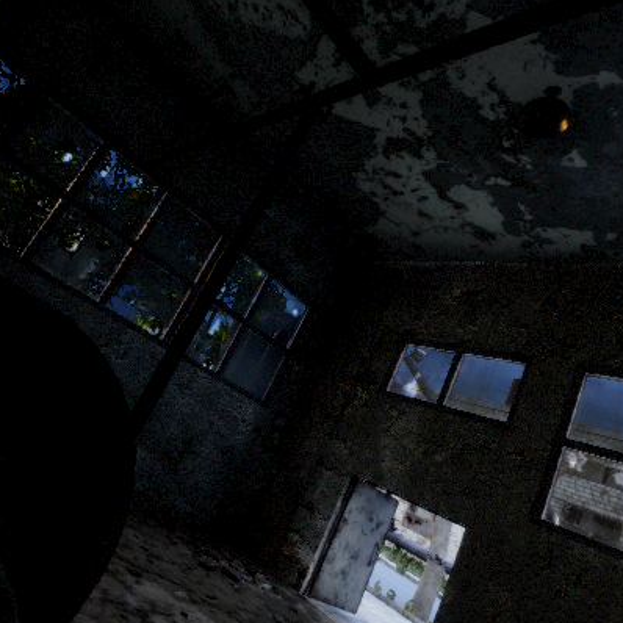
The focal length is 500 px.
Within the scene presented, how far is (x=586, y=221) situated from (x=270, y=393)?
644cm

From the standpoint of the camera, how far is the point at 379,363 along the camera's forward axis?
34.0 ft

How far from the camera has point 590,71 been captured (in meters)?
5.54

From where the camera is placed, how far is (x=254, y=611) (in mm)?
6597

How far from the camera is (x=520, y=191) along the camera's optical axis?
7.74 meters

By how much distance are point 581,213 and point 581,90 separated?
2.32 m

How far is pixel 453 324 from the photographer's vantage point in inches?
383

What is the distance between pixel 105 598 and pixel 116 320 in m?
4.51

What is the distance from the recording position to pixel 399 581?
64.0 ft

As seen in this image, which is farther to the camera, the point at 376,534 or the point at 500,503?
the point at 376,534

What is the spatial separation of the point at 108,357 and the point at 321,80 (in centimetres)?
549

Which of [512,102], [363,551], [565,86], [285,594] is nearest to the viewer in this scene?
[565,86]

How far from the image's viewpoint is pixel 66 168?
445 inches

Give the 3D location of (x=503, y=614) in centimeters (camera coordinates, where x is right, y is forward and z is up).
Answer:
(249, 681, -396)

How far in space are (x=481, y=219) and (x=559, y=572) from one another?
5.37 metres

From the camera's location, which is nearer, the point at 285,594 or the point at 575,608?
the point at 575,608

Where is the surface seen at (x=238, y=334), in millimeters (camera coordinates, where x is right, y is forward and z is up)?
(-1442, 9768, -436)

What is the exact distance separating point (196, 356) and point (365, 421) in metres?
7.76

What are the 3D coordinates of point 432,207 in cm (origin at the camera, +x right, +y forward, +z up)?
(217, 909, 188)

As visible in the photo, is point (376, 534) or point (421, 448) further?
point (376, 534)

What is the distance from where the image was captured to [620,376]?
7.44 meters

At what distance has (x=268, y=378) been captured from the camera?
11395mm

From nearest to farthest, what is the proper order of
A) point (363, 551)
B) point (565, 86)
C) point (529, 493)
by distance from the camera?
point (565, 86)
point (529, 493)
point (363, 551)
